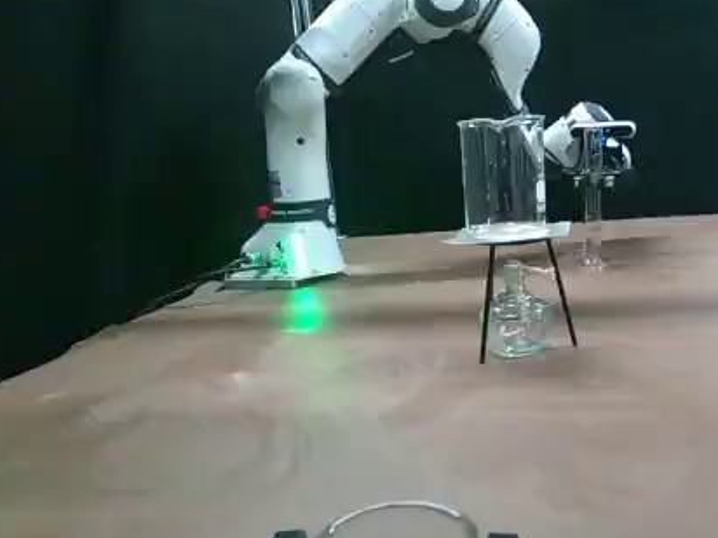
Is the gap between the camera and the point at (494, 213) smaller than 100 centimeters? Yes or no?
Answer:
Yes.
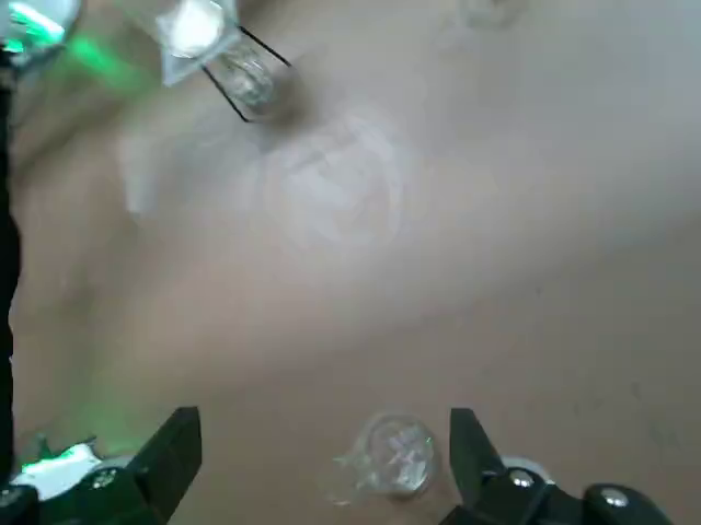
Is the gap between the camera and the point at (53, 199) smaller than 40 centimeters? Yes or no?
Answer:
No.
